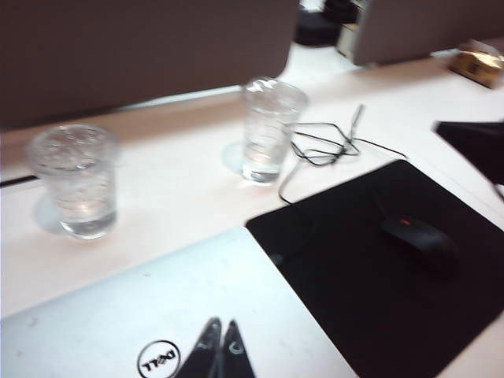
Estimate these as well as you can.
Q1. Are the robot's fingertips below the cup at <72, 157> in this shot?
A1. yes

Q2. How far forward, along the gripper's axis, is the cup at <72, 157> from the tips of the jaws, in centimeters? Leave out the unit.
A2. 29.3

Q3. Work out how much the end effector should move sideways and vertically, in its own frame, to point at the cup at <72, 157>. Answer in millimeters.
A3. left 196 / down 79

